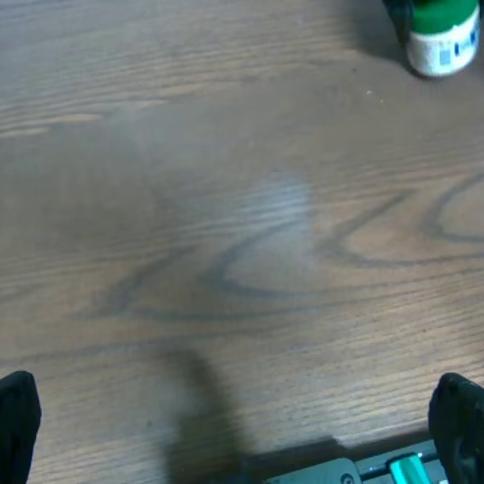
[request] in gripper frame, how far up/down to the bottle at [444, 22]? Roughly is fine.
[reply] up: 8 centimeters
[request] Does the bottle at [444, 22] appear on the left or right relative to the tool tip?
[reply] right
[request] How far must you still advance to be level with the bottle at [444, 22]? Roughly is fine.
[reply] 38 centimeters
